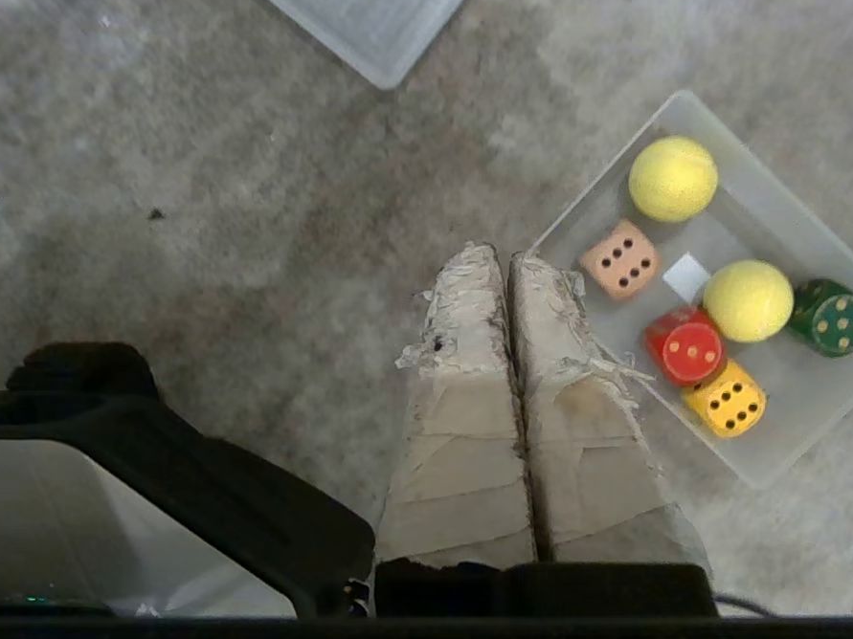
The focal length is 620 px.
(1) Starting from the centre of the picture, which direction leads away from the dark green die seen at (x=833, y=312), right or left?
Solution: left
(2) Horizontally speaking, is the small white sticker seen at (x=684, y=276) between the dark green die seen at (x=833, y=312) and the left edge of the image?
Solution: yes
